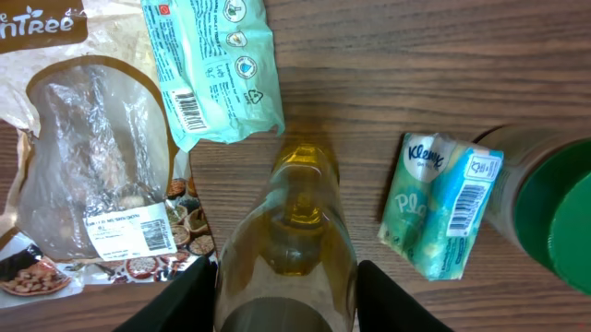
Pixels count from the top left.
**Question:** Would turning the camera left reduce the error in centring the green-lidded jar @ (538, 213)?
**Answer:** No

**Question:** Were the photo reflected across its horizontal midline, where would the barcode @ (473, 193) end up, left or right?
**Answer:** Right

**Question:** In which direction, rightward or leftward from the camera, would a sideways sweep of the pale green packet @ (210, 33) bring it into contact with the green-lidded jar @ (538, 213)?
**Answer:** Rightward

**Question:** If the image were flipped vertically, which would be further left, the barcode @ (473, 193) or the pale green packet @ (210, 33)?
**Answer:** The pale green packet

